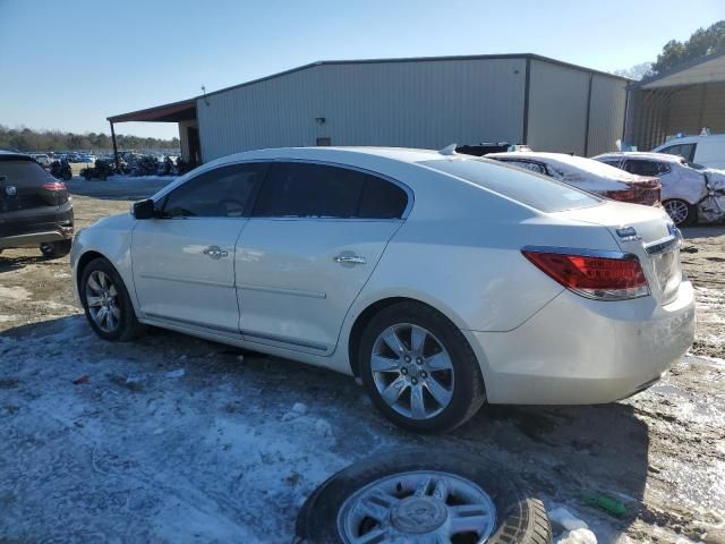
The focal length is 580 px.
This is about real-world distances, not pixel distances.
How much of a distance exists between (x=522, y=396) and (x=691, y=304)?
1.10 meters

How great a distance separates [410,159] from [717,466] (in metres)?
2.36

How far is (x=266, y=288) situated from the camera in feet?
12.4

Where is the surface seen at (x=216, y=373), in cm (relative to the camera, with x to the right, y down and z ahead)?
(-108, 75, 431)

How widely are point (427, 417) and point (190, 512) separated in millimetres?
1308

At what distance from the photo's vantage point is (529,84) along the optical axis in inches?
834

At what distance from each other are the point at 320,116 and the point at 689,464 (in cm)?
2406

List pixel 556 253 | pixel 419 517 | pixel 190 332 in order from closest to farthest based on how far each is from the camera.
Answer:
pixel 419 517
pixel 556 253
pixel 190 332

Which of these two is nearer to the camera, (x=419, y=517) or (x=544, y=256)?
(x=419, y=517)

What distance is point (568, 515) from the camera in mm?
2580

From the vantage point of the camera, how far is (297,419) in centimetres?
355

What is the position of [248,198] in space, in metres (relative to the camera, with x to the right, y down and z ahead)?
(-0.80, -0.51, 4.08)

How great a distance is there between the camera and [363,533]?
2424 millimetres

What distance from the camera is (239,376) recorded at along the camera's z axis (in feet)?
13.9

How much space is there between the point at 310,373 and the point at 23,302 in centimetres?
421

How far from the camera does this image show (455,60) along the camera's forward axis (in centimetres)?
2181

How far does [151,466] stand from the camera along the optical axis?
3.07 metres

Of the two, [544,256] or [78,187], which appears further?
[78,187]

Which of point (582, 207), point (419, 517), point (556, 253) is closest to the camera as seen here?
point (419, 517)

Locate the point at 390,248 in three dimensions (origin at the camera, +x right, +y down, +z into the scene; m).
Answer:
(0.15, -0.13, 3.22)

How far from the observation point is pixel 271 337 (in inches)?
152

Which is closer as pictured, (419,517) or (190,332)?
(419,517)

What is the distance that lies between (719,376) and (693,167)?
9.78 meters
